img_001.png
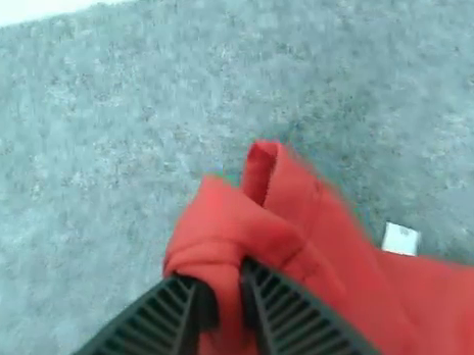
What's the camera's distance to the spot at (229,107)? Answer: 23.0 cm.
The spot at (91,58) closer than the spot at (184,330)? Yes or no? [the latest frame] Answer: No.
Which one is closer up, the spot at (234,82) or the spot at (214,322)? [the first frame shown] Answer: The spot at (214,322).
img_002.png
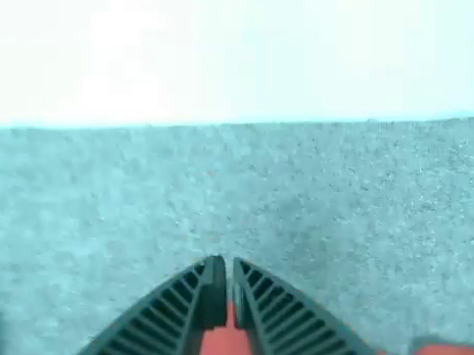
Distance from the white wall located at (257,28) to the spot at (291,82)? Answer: 6.7 cm.
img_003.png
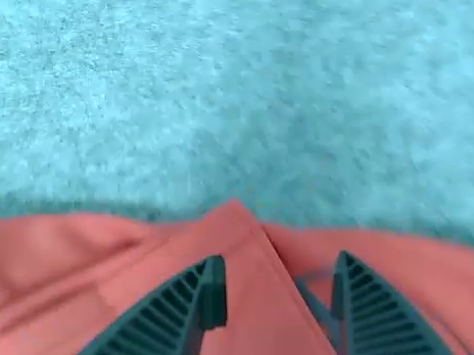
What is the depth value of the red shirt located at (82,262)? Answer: 18.2 cm.
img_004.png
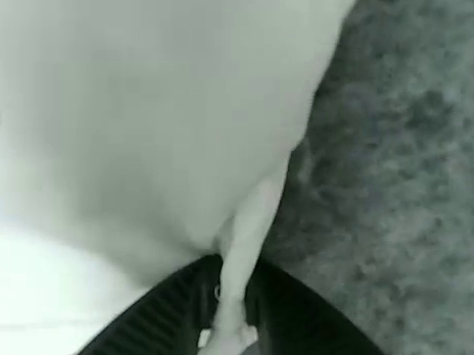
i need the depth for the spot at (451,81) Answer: 9.4 cm.
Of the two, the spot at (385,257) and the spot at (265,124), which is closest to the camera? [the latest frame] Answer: The spot at (385,257).
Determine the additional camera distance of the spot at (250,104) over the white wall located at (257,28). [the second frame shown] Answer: 7.0 cm.
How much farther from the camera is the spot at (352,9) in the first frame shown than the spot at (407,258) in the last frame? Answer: 13.0 cm.
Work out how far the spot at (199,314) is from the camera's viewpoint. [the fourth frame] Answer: 15.2 cm.
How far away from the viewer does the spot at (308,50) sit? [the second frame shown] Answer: 36.6 cm.
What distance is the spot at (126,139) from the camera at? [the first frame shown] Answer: 22.8 cm.
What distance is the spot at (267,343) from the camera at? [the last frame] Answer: 13.3 cm.
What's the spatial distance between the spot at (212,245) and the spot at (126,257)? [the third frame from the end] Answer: 6.6 cm.
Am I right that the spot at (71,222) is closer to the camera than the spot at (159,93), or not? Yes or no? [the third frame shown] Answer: Yes.
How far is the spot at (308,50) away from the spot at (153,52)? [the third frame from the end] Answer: 11.9 cm.
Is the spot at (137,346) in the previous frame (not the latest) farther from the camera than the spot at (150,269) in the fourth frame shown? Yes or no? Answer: No.
